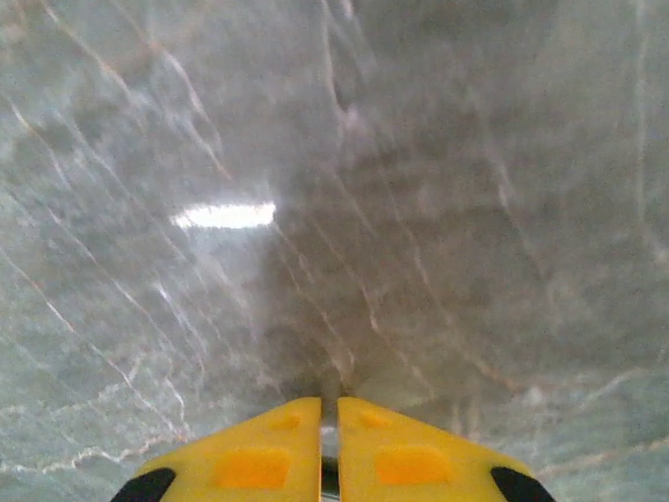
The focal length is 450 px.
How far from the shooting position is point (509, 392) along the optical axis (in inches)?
3.23

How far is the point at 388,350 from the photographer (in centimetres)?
8.2

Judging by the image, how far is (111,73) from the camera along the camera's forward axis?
6.3cm

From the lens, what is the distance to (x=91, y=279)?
3.35 inches

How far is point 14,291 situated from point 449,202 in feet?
0.285

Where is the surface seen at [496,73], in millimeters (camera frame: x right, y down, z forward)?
(20, -22, 55)

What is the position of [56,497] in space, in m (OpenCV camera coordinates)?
(-0.085, 0.076, 0.137)

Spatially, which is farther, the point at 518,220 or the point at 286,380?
the point at 286,380

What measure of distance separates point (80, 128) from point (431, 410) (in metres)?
0.079

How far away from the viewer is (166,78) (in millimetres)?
62

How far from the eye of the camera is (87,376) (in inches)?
4.00

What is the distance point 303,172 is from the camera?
66 millimetres

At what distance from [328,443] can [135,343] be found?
0.147ft

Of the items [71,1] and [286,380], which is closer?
[71,1]

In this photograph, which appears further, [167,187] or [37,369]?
[37,369]

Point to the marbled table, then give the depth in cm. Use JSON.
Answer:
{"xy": [186, 113], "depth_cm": 6.4}

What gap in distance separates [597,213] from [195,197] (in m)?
0.059

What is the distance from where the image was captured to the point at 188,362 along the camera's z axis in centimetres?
9.3
